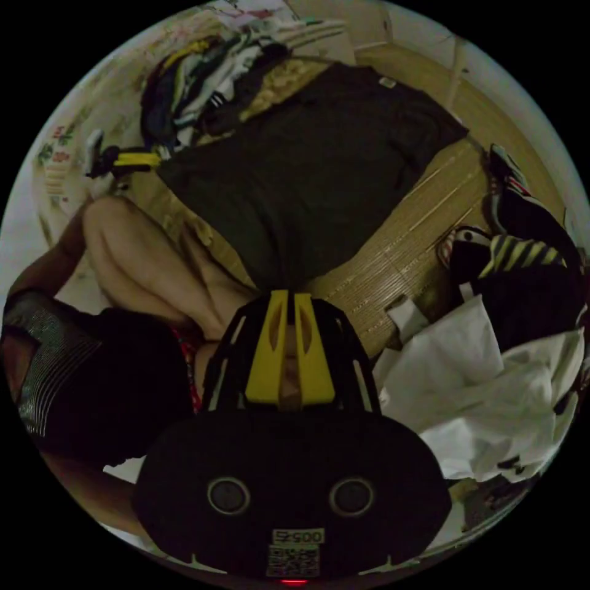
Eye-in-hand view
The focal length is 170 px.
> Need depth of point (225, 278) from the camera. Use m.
0.40m
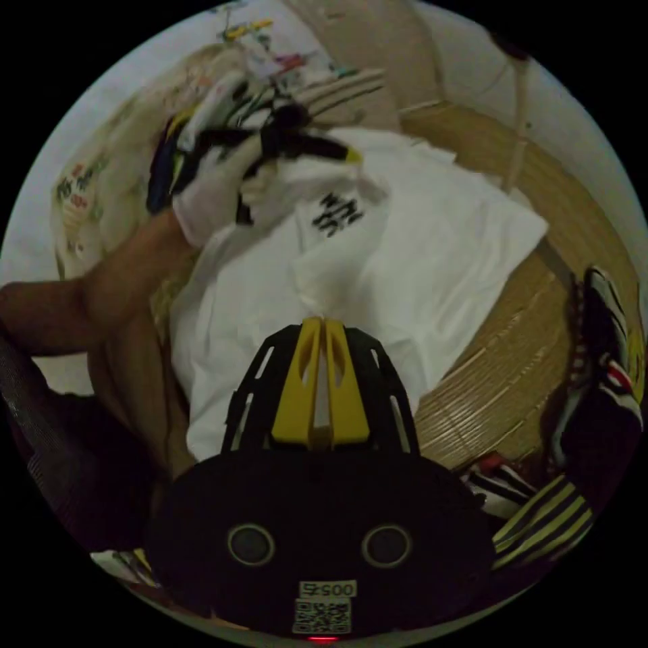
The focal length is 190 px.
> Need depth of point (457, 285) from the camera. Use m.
0.18m
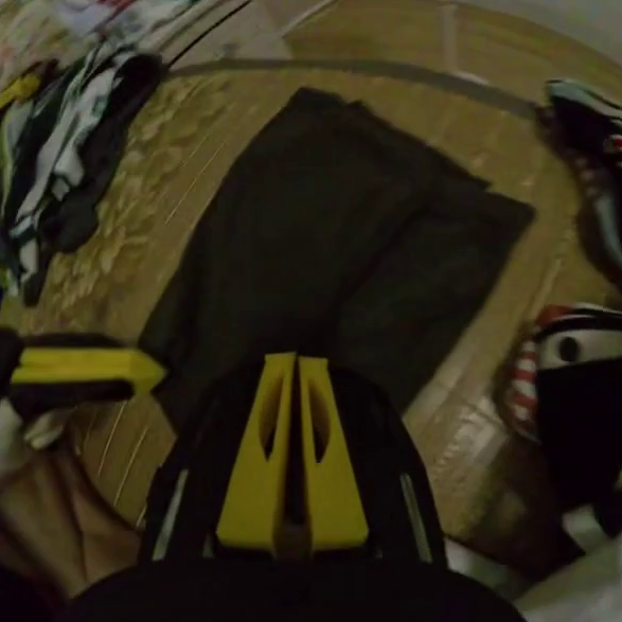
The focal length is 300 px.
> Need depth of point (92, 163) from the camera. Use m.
0.47m
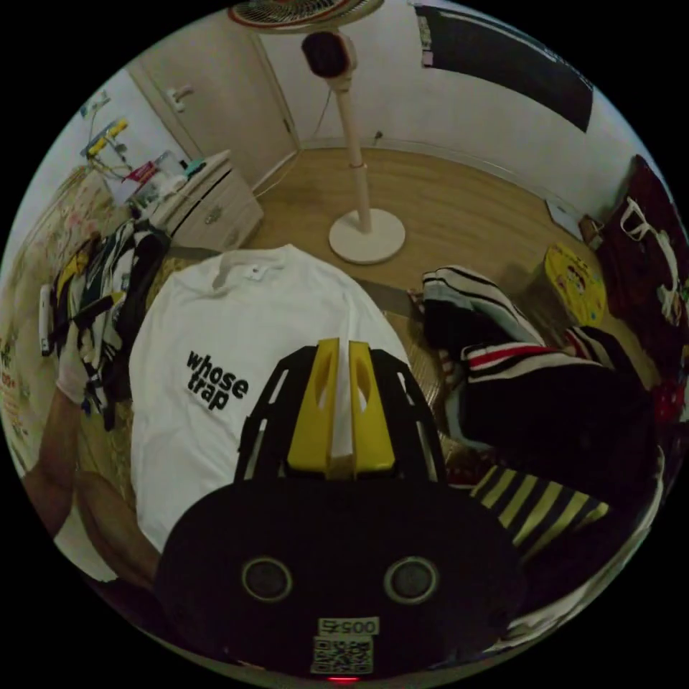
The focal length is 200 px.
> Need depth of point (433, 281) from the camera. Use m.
0.24m
